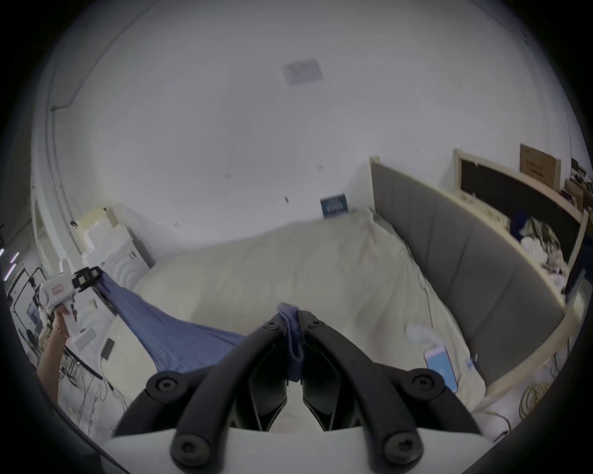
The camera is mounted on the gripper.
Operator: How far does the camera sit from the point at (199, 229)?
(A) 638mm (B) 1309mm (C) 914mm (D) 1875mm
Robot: (B)
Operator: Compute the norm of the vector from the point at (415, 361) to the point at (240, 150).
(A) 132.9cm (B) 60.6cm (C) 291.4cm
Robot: (A)
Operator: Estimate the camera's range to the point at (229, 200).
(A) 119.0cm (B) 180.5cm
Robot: (A)
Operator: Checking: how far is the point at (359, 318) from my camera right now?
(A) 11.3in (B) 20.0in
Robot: (B)
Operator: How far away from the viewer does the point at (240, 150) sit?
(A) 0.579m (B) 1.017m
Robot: (B)
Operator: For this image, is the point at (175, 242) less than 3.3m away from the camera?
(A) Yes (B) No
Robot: (A)
